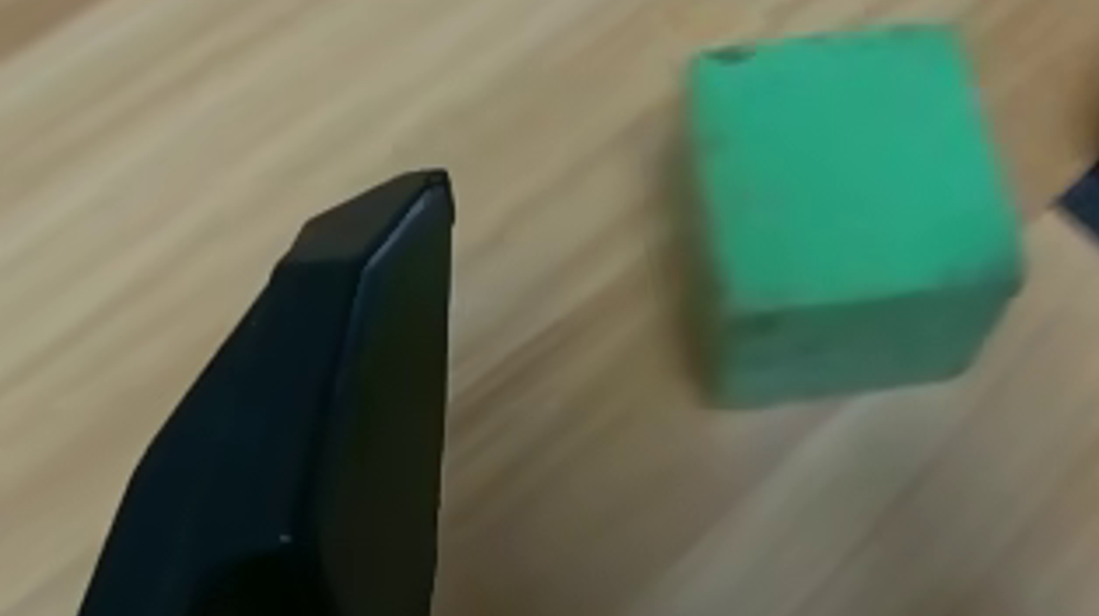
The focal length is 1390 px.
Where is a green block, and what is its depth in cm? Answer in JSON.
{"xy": [862, 225], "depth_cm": 18.3}
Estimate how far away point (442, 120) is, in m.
0.233
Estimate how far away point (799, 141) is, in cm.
18.9
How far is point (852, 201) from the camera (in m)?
0.185
